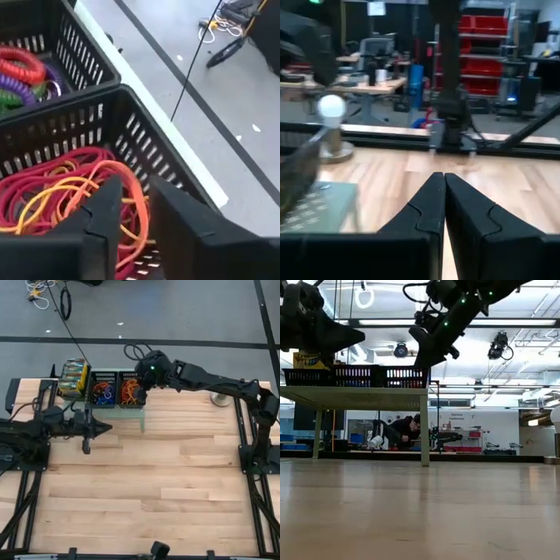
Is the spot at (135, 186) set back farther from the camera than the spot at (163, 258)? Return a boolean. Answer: True
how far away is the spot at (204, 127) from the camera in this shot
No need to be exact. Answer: 1.6 metres.
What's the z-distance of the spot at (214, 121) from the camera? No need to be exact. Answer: 1.6 metres.
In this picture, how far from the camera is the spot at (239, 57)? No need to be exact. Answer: 2.1 metres.
